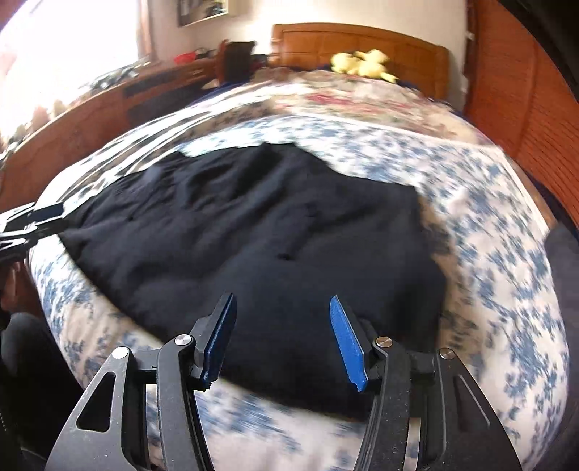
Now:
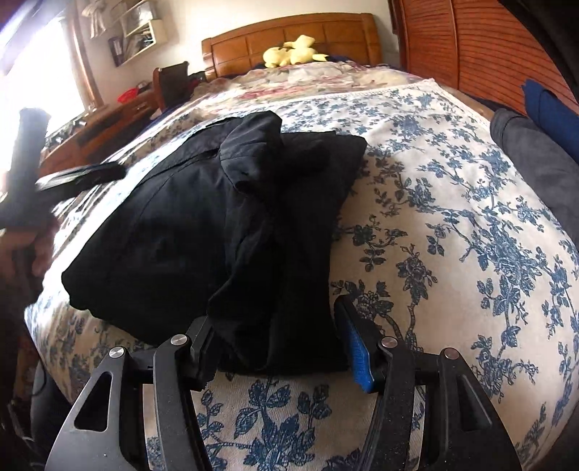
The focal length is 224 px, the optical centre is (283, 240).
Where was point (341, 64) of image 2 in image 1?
[408, 91]
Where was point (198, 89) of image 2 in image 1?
[260, 72]
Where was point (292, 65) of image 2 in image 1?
[360, 77]
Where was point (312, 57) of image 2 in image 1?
[380, 74]
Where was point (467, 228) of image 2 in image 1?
[509, 327]
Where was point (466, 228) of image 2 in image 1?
[509, 327]
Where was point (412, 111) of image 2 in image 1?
[481, 181]
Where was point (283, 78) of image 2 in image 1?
[350, 87]
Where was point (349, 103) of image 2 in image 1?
[427, 150]
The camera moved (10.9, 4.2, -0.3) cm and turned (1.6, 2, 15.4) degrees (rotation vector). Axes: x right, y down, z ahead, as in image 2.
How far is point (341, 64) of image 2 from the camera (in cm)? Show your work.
In image 1: (408, 91)
Lens distortion: too large to triangulate
Depth ≈ 109.3 cm
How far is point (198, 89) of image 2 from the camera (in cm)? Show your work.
In image 1: (260, 72)
Lens distortion: too large to triangulate
Depth ≈ 127.5 cm
